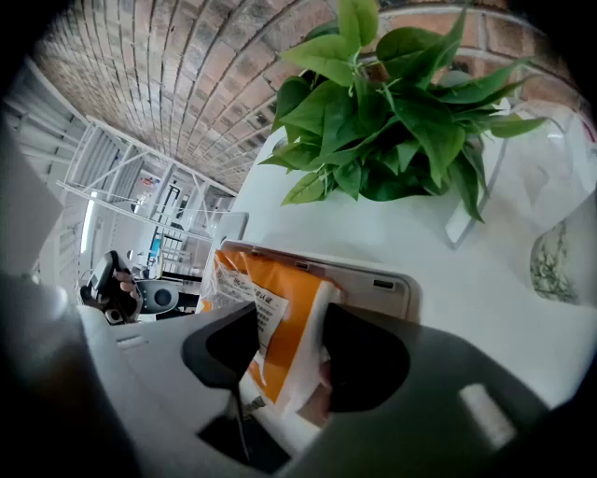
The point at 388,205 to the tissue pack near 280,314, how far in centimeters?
~12.4 centimeters
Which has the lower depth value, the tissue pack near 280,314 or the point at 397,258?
The tissue pack near 280,314
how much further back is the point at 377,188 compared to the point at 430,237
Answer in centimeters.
~2.4 centimeters
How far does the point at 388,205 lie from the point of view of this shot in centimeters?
~11.4 centimeters
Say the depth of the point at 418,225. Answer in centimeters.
~9.5 centimeters
